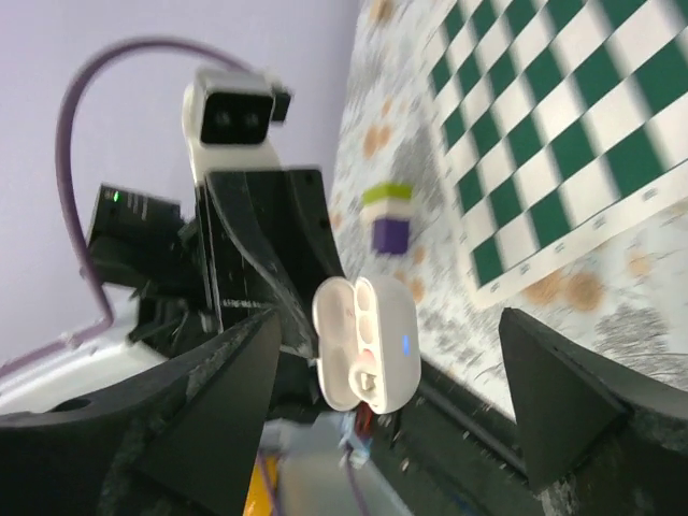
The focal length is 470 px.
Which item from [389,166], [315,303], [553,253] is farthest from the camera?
[389,166]

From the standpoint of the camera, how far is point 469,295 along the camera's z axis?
1.368ft

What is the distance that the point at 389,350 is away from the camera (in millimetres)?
206

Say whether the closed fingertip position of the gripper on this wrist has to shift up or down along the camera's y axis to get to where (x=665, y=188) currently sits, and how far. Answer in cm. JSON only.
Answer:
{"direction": "up", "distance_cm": 6.1}

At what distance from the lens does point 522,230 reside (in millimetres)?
359

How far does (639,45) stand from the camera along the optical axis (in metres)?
0.28

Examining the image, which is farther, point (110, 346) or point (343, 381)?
point (110, 346)

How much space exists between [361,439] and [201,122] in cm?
45.1

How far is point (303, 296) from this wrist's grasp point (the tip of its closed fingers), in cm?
12.8

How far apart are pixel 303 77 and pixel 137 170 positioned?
1.003 ft

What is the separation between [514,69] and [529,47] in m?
0.02

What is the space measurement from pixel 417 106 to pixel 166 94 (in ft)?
1.36

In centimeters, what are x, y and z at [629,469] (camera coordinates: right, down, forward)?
(4.3, 3.2, 6.5)

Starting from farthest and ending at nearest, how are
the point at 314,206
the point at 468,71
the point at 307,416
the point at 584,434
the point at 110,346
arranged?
the point at 307,416 > the point at 468,71 > the point at 110,346 > the point at 314,206 > the point at 584,434

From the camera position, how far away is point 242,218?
262 mm

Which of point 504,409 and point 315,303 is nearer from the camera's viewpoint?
point 315,303

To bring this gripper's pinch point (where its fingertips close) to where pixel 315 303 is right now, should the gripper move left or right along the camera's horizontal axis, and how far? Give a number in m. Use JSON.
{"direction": "left", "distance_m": 0.027}

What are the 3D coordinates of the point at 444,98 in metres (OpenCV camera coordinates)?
(0.104, -0.165, 0.474)

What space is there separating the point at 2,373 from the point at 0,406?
0.115 feet

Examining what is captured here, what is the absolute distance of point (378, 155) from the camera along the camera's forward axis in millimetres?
608

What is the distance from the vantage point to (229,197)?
0.873 ft

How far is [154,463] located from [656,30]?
339 mm

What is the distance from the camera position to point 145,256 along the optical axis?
0.33m

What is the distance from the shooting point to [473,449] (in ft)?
1.30

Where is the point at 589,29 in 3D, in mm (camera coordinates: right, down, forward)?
(174, -162, 312)

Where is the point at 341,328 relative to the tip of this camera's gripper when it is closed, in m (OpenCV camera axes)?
(-0.015, 0.013, 0.073)

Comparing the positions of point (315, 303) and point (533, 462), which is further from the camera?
point (315, 303)
